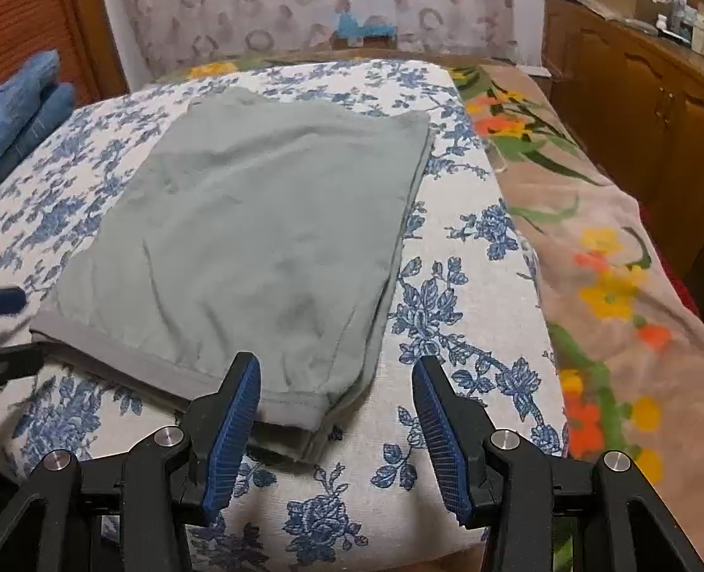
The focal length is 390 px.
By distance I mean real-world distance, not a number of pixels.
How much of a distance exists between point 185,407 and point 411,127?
26.1 cm

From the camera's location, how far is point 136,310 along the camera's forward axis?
190mm

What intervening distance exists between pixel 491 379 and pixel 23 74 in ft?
2.15

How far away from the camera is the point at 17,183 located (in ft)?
1.05

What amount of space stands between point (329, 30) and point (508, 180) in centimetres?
165.0

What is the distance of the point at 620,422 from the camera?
0.35 m

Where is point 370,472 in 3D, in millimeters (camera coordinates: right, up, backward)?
(7, -70, -136)

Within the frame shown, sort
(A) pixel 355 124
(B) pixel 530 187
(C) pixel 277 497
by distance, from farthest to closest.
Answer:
(B) pixel 530 187 > (A) pixel 355 124 > (C) pixel 277 497

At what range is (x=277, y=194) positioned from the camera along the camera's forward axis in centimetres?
24.7

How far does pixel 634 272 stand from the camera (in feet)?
1.64

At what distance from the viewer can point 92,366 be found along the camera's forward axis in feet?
0.53

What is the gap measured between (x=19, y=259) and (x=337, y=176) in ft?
0.87

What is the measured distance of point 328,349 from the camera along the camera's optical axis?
0.522 feet

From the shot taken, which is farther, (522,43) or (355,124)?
(522,43)

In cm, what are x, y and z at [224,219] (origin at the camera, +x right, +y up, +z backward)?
(-7.9, 4.1, -23.4)

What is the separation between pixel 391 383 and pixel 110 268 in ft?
0.58

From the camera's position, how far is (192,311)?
0.620ft

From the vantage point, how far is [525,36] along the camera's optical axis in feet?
5.51

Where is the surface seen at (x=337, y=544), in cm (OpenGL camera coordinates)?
(-0.4, -9.5, -12.1)

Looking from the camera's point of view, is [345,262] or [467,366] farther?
[345,262]

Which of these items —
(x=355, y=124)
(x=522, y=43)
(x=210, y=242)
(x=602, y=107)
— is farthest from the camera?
(x=522, y=43)

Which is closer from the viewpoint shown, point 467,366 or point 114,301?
point 467,366
